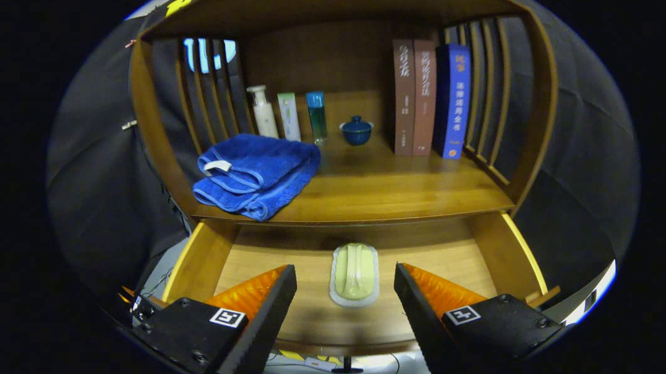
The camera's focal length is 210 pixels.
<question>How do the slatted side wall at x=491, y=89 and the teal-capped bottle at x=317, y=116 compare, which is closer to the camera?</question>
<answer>the slatted side wall</answer>
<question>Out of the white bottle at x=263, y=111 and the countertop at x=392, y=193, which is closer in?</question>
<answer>the countertop</answer>
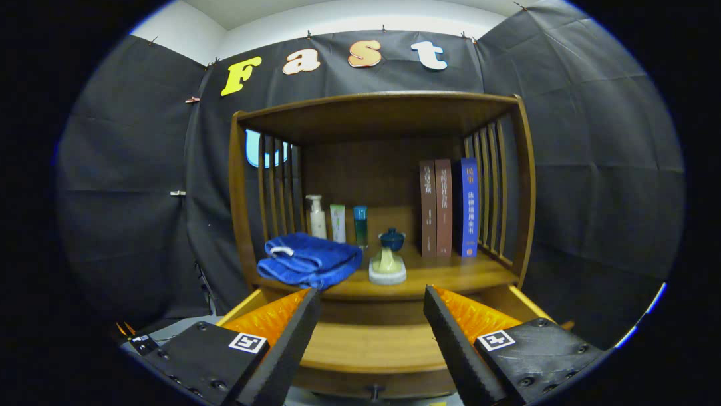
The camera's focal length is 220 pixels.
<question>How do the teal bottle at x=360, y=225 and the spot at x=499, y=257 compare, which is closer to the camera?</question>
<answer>the spot at x=499, y=257</answer>
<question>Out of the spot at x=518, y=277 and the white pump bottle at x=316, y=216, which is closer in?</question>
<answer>the spot at x=518, y=277</answer>
